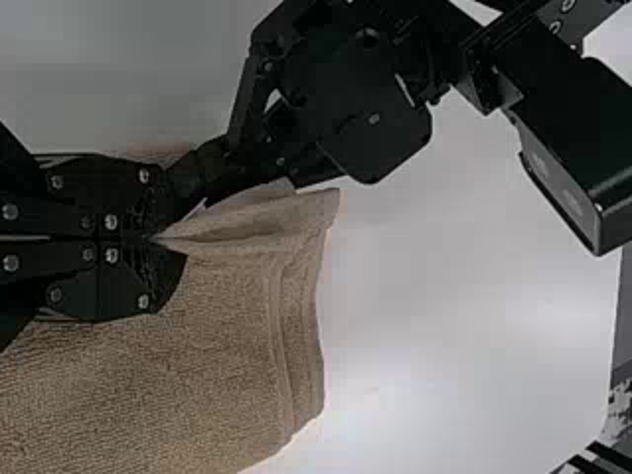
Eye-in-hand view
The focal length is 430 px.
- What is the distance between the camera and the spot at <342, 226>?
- Roughly 32.8 centimeters from the viewpoint.
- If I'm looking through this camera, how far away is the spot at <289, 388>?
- The depth is 27.4 centimeters.
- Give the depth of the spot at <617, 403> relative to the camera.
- 251.1 centimeters.
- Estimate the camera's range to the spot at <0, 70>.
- 21.4 centimeters.
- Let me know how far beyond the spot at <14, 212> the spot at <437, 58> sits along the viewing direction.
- About 5.4 centimeters.
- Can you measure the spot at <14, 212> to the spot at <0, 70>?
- I'd say 13.8 centimeters.
